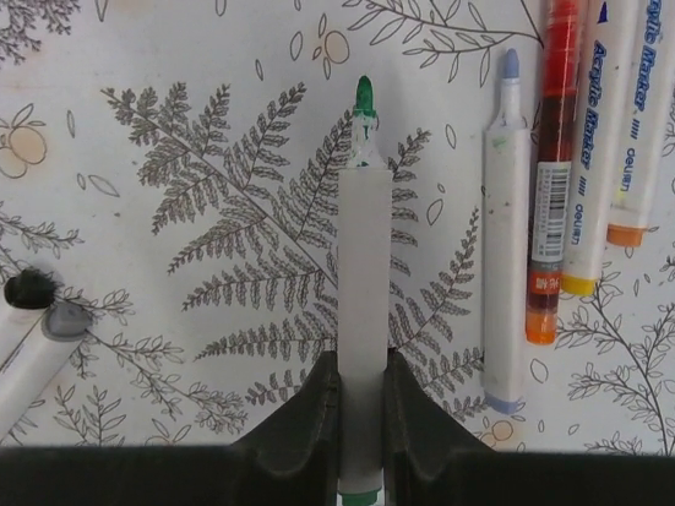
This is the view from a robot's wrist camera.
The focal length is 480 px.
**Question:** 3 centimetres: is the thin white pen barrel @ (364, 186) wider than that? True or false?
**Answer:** false

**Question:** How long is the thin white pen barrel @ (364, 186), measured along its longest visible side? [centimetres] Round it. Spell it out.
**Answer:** eight centimetres

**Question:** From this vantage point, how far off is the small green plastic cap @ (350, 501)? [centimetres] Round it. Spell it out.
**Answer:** thirteen centimetres

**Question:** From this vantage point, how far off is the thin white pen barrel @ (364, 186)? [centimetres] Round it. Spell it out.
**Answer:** eleven centimetres

